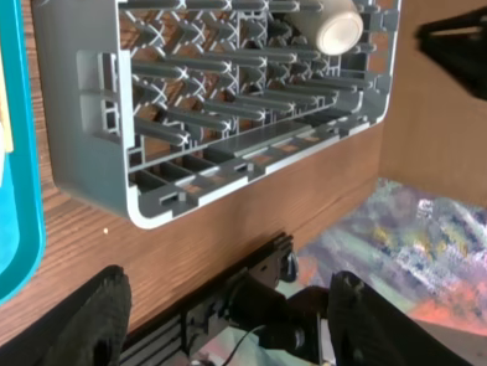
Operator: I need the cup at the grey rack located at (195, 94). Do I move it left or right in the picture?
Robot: left
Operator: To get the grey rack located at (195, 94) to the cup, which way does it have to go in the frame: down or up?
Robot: up
